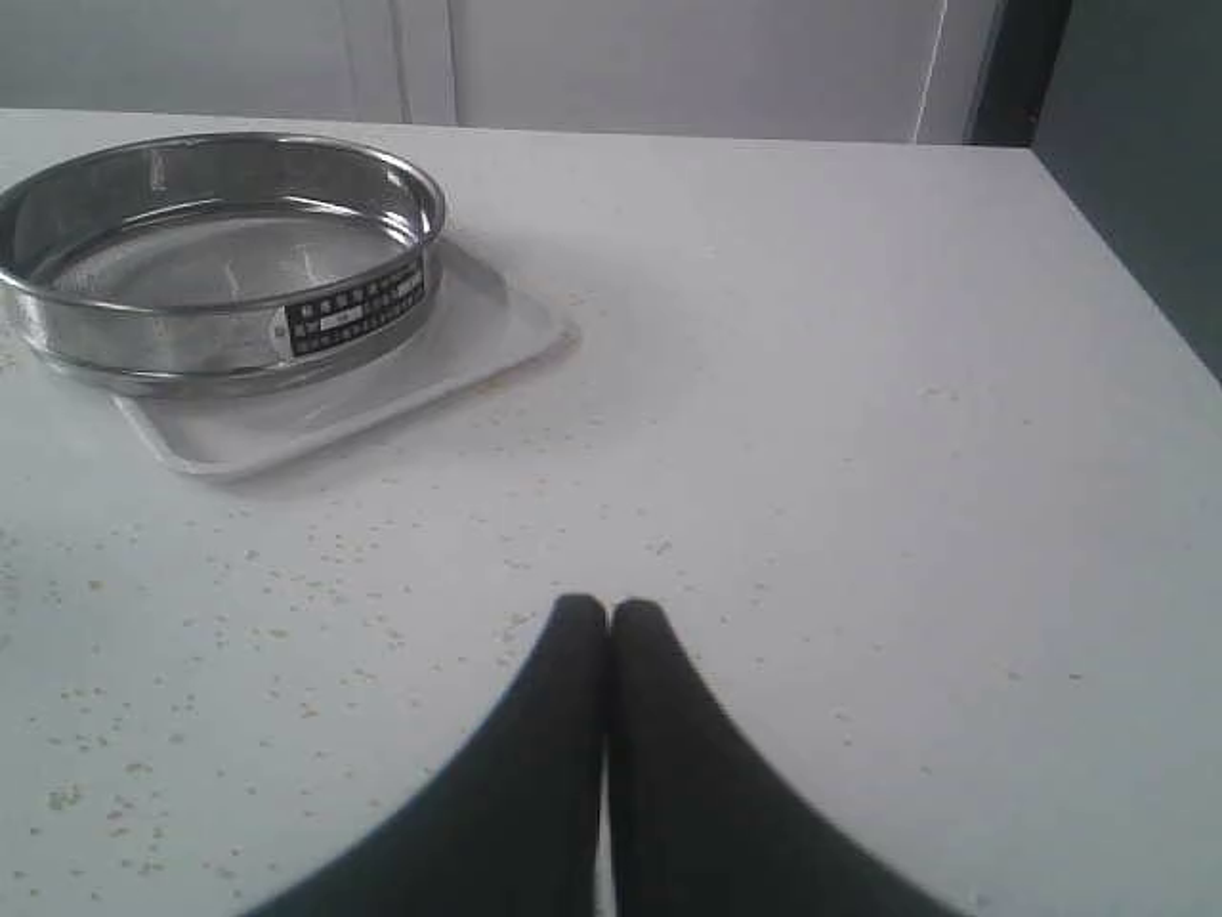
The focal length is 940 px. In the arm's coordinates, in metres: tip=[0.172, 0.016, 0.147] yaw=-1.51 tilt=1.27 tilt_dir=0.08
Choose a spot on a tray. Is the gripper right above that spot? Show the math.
Tray: pixel (346, 409)
Going straight down, the gripper lands: below the picture
Gap right in the picture ≈ -0.119 m
Gap up in the picture ≈ 0.260 m
Picture right, in the arm's axes = (cos(yaw), sin(yaw)) = (cos(-1.51), sin(-1.51)) = (0.061, -0.998)
Picture up, in the arm's axes = (-sin(yaw), cos(yaw)) = (0.998, 0.061)
Move = gap right × picture right + gap up × picture up = -0.119 × (0.061, -0.998) + 0.260 × (0.998, 0.061) = (0.252, 0.135) m
Goal = tip + move = (0.172, 0.016) + (0.252, 0.135) = (0.424, 0.151) m
Distance to move = √(0.252² + 0.135²) = 0.286 m
Lined up (within 0.02 m)? 0.286 ≥ 0.02, so no
